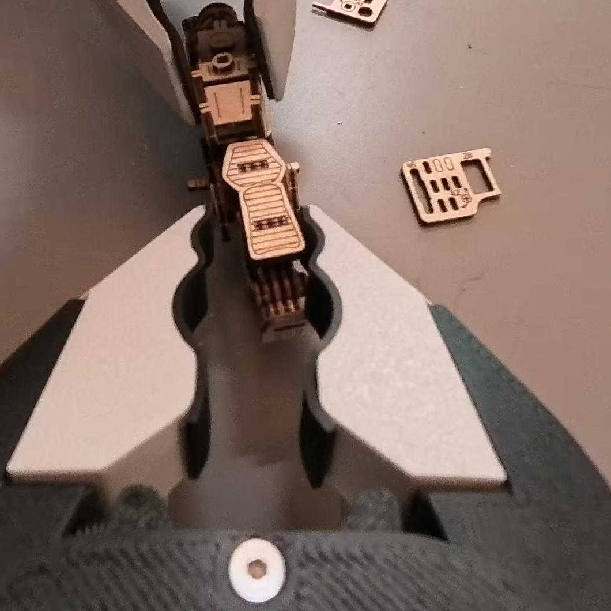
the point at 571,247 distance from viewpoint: 18.6 cm
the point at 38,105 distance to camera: 18.9 cm
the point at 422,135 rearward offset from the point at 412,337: 10.8 cm
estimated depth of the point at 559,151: 19.8 cm
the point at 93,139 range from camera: 18.6 cm
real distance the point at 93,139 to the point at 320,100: 10.2 cm
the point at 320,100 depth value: 20.0 cm
